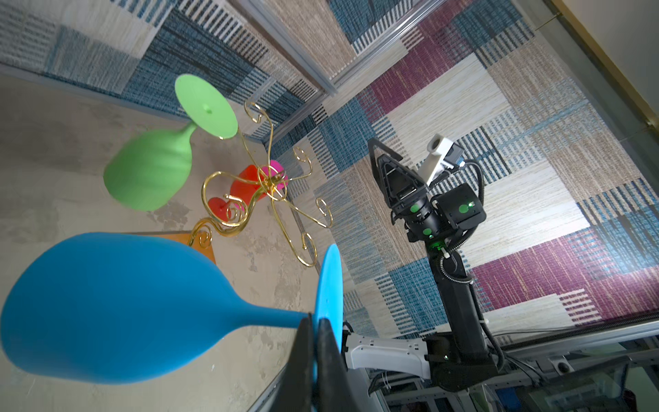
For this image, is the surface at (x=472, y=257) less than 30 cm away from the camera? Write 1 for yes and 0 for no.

0

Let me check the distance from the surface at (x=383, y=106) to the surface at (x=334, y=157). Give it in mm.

That's roughly 258 mm.

